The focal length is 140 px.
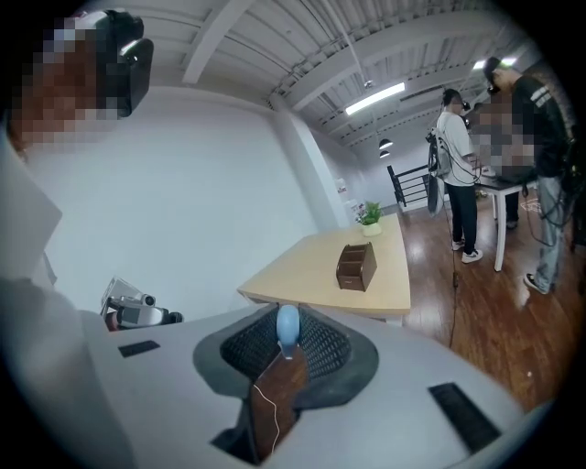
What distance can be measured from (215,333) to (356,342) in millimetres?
70

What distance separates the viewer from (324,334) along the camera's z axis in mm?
72

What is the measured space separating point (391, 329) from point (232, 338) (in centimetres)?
8.6

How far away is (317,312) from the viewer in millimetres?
90

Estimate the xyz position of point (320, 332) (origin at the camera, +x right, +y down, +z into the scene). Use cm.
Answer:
(1.7, 6.1, 7.6)

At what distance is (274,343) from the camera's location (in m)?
0.094

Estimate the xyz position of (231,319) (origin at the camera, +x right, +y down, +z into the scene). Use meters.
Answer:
(-0.038, 0.052, 0.073)

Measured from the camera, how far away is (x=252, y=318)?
7.8 centimetres

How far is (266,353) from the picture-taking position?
83 millimetres

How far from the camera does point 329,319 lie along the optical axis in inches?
3.08

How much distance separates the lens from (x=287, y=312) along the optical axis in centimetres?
9.9

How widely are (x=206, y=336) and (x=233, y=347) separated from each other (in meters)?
0.015

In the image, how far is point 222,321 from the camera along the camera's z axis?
70 millimetres

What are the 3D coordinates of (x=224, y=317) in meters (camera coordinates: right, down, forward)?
(-0.043, 0.052, 0.074)

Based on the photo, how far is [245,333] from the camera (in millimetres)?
66
